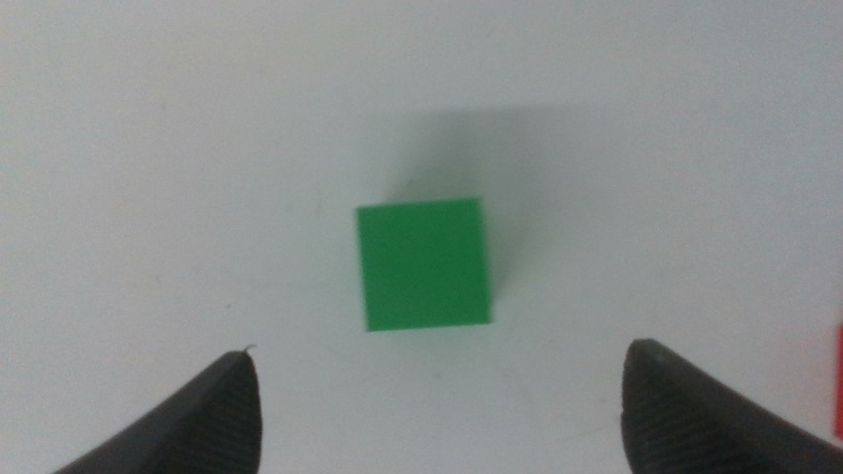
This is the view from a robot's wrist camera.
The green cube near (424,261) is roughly 1.9 in across.
